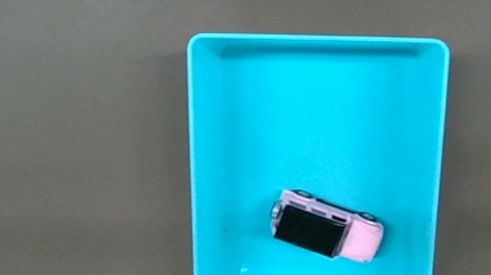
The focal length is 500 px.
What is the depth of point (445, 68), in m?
0.435
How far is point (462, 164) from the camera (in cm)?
55.0
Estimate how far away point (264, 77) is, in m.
0.541
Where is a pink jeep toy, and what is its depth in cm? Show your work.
Location: (305, 221)
Edge pixels: (272, 208), (378, 245)
Apparent size = √((378 − 272)² + (245 − 208)²) = 112 px
Actual size ≈ 12.5 cm
Depth = focal length × actual size ÷ apparent size = 500 × 12.5 ÷ 112 = 55.8 cm
